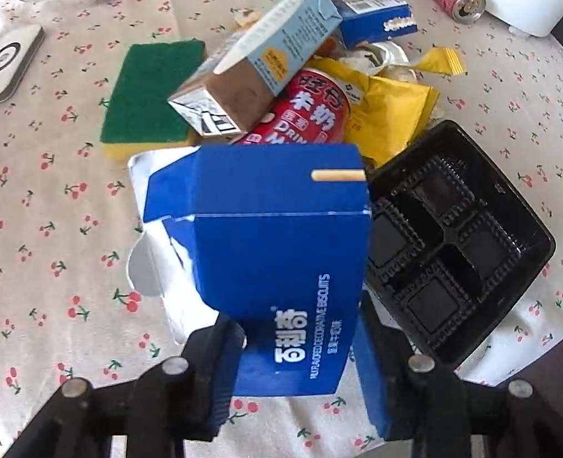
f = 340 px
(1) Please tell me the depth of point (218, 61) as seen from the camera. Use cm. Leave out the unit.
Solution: 15.5
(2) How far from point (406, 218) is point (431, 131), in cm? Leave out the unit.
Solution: 5.7
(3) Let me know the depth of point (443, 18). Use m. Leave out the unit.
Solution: 0.296
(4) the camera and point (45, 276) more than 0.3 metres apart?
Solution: no
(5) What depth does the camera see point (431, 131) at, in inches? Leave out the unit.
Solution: 7.5
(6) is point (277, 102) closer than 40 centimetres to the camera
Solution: yes
